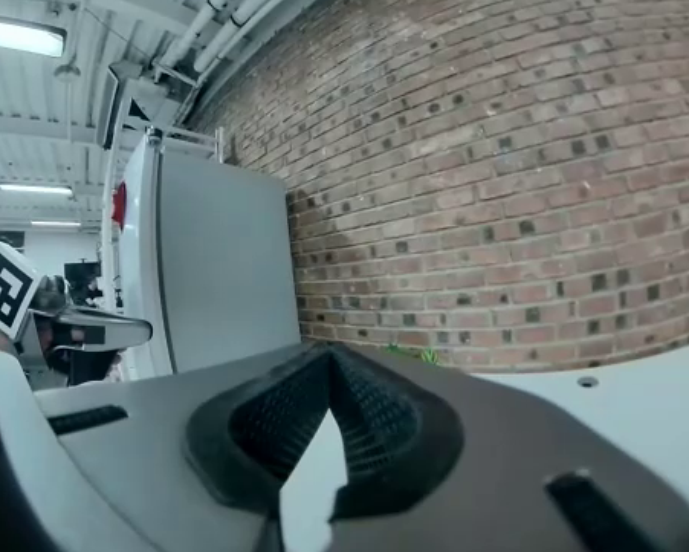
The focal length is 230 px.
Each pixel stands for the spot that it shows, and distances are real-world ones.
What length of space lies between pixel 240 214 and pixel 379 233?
0.471 m

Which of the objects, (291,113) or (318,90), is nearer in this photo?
(318,90)

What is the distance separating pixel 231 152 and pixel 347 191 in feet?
3.144

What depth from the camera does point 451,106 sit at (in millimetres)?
553

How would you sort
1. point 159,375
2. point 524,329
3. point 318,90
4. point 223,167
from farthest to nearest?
point 318,90 → point 223,167 → point 524,329 → point 159,375

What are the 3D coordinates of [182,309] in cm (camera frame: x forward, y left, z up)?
(53.3, 42.3, -10.3)

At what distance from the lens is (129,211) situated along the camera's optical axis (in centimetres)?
49.2

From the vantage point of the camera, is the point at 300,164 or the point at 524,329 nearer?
the point at 524,329

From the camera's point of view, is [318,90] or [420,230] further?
[318,90]

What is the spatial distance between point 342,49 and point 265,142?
0.599 meters

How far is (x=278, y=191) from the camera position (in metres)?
0.858

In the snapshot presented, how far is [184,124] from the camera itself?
5.185 feet

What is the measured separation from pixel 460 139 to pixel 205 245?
0.810m

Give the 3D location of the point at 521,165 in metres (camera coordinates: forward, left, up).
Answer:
(0.494, -0.485, 0.273)

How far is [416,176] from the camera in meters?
0.657

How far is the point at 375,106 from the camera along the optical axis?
0.682m

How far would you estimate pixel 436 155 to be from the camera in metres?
0.612

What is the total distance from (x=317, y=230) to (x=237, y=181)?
35.9cm

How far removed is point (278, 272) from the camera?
84.8 cm

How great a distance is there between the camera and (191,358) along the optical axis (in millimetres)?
548

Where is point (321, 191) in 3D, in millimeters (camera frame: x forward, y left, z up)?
(864, 89, 331)

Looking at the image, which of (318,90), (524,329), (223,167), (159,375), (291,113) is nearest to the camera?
(159,375)

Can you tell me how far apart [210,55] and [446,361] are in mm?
2012
